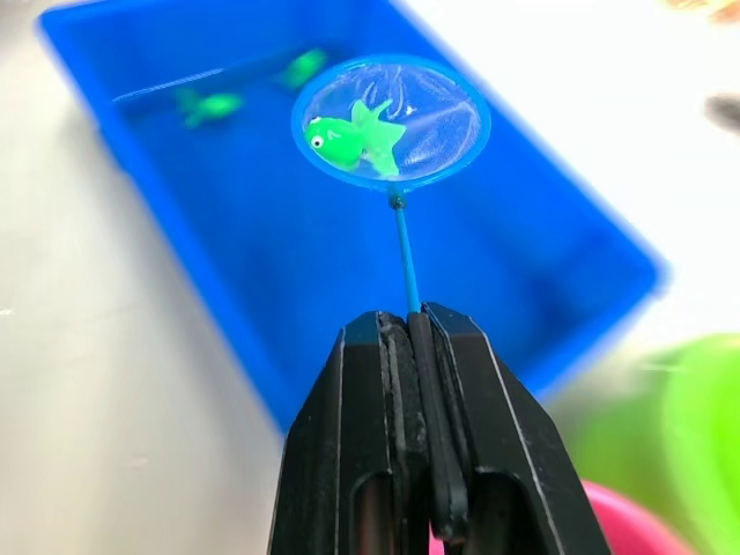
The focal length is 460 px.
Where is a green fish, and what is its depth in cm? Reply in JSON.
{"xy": [342, 141], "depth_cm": 18.1}
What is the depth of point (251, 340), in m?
0.175
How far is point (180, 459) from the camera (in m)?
0.201
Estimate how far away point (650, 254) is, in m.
0.212
